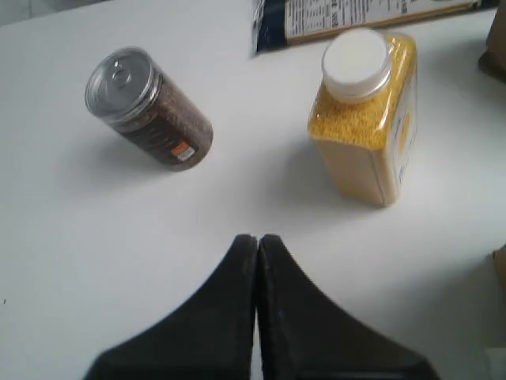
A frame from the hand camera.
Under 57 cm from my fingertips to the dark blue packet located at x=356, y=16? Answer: Yep
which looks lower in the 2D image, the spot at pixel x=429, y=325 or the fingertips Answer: The spot at pixel x=429, y=325
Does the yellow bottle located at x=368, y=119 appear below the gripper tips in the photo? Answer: Nope
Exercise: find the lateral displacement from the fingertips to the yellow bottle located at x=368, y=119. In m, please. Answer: 0.075 m right
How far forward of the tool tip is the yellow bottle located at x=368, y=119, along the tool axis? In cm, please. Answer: Roughly 14.6 cm
